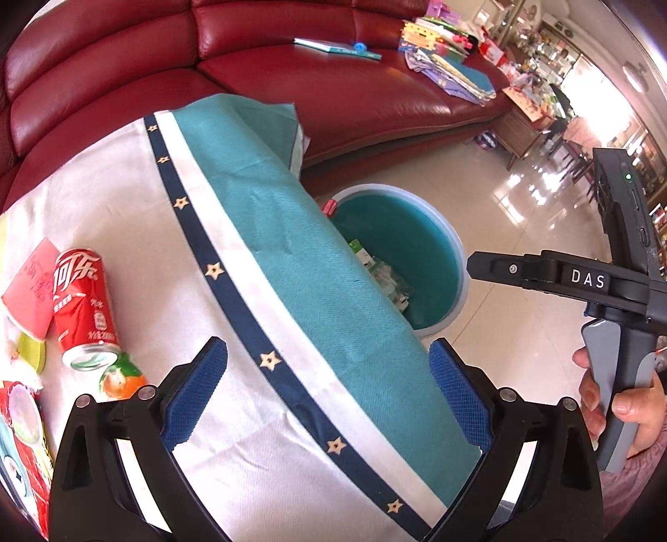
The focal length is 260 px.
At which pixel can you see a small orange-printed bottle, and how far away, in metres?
(121, 380), 0.138 metres

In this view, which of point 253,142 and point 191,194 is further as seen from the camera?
point 253,142

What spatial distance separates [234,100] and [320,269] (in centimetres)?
37.1

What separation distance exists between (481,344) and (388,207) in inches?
27.83

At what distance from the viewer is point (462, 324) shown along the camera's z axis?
2.627 ft

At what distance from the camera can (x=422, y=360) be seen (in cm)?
21.4

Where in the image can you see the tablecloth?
(250,250)

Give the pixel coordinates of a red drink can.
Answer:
[84, 304]

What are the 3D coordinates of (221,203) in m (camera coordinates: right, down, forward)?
(-0.105, -0.069, 0.239)

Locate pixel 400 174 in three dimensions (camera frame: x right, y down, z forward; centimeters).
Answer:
(33.3, -42.8, 104.4)

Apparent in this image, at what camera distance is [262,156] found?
0.902ft

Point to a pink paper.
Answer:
[33,288]

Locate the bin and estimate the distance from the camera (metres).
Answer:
[459,259], 0.352 metres

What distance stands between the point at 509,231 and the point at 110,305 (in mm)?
1532

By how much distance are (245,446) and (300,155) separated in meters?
0.466

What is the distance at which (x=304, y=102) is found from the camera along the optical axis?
0.480 m

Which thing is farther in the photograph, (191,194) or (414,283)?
(414,283)

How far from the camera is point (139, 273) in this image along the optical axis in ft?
0.631

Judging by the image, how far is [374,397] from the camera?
19.3 cm

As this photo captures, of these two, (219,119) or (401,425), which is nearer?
(401,425)

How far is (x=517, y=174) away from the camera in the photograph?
4.847 feet

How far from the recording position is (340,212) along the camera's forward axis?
1.228ft
